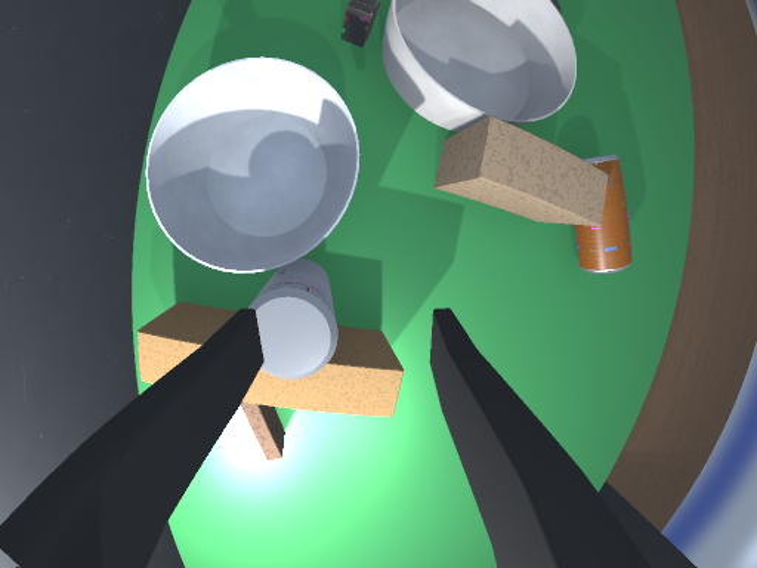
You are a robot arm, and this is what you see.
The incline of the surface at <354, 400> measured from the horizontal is 0 degrees.
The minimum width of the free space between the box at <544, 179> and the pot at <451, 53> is 7 millimetres.
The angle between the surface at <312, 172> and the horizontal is 0 degrees.
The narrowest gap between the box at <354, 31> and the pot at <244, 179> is 80 millimetres.
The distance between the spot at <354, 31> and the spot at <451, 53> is 102 millimetres.
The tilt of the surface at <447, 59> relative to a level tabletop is 0 degrees.
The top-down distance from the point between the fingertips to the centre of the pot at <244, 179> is 98 millimetres.
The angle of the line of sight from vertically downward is 15 degrees.
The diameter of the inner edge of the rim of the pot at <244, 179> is 143 millimetres.
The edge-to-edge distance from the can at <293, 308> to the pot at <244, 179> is 5 millimetres.
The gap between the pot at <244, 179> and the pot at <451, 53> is 66 millimetres.
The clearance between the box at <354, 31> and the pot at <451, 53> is 8 millimetres.
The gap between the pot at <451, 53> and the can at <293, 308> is 164 millimetres.
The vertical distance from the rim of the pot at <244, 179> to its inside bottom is 81 millimetres.
